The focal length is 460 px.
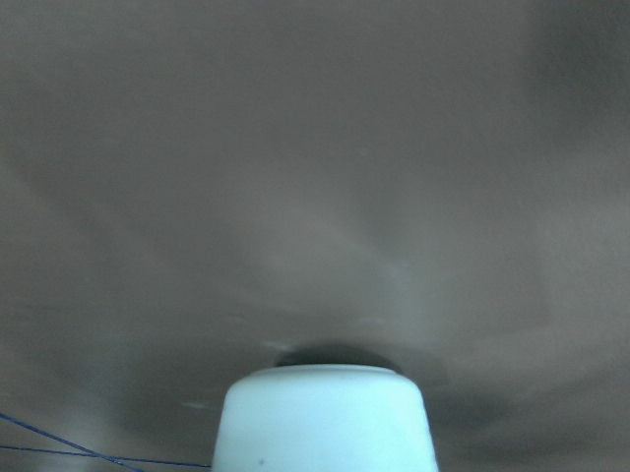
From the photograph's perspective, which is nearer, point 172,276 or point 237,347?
point 172,276

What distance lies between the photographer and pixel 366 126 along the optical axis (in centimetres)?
6.7

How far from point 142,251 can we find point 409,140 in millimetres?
65

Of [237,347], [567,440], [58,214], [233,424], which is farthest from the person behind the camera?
[567,440]

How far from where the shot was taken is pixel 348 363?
0.14m

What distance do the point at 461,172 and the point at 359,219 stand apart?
2.0cm

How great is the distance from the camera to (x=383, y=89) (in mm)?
61

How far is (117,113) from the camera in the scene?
0.229 feet

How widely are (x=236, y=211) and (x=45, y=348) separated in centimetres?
11.9

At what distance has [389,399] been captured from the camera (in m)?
0.12

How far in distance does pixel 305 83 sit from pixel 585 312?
8.2cm

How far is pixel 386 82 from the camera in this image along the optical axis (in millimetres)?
60

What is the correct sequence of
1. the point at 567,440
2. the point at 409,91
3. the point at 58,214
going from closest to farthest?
the point at 409,91, the point at 58,214, the point at 567,440

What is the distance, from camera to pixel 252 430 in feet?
0.36

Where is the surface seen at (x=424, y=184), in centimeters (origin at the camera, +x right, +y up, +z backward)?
(1.8, 0.9, -7.5)

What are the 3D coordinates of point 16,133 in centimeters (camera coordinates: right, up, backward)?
(-5.0, 1.8, -7.6)

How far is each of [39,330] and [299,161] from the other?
0.12 m

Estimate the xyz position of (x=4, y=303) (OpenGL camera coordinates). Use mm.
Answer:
(-91, -19, -134)

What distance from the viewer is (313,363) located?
0.473ft

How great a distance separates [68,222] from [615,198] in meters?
0.10

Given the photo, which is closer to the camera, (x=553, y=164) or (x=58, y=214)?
(x=553, y=164)

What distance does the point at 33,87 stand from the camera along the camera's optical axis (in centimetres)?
6.7

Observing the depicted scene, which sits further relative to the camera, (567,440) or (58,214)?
(567,440)
